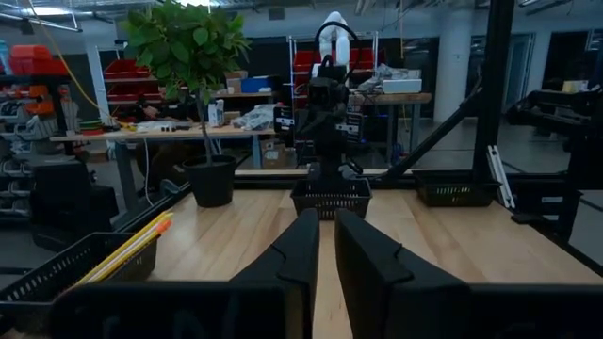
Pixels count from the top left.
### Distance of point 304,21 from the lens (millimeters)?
From the viewpoint of this photo, point 304,21 is 4474 mm away.

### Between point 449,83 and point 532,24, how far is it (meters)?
Straight-line distance, point 532,24 to point 449,83: 1.427 m.

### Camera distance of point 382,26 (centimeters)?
Point 382,26 is at a depth of 446.6 cm.

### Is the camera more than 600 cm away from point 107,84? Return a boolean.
false

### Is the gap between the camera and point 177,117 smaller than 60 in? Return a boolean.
false

